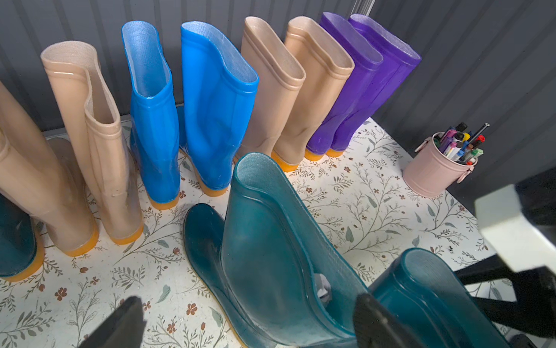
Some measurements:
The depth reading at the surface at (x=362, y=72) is 44.5 centimetres.
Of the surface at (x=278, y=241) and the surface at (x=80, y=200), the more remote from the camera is the surface at (x=80, y=200).
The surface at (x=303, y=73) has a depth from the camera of 36.1 centimetres.
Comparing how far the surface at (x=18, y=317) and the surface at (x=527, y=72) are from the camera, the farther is the surface at (x=527, y=72).
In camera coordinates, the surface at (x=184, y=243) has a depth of 42.7 centimetres.
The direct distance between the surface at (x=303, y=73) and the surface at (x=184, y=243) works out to 32.0 centimetres.
